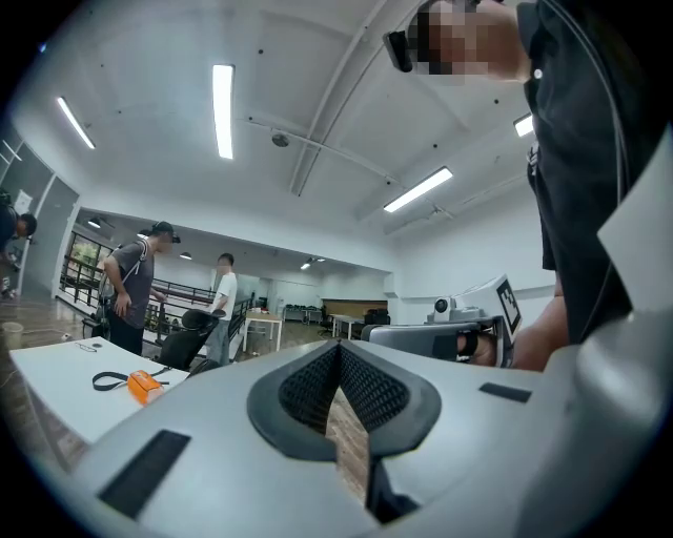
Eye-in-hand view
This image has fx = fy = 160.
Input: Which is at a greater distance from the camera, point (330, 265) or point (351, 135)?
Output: Point (330, 265)
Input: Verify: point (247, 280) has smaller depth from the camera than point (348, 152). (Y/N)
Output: N
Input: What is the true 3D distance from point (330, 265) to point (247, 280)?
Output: 10.4 feet
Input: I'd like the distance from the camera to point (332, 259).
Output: 11.0 feet
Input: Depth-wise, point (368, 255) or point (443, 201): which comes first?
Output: Point (443, 201)
